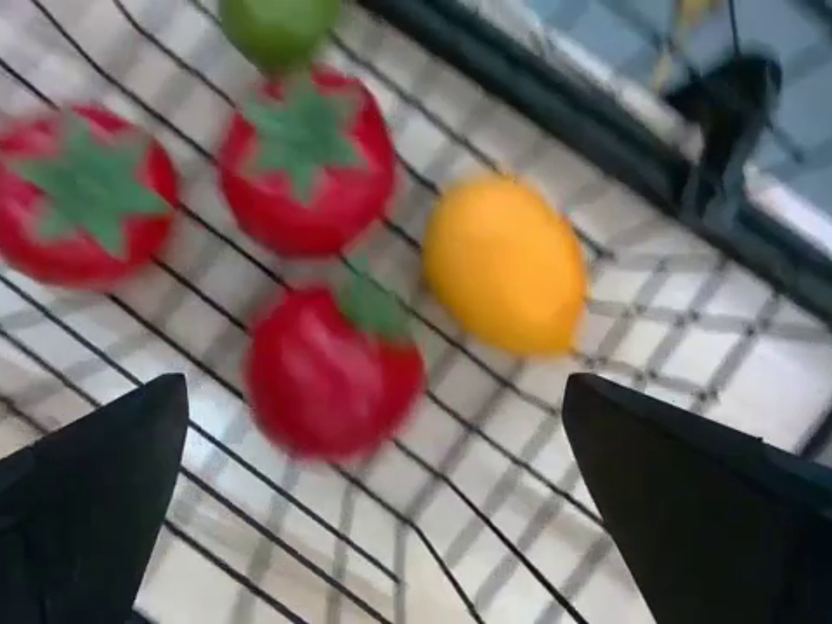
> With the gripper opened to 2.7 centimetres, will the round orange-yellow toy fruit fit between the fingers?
no
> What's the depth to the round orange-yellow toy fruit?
approx. 20.1 centimetres
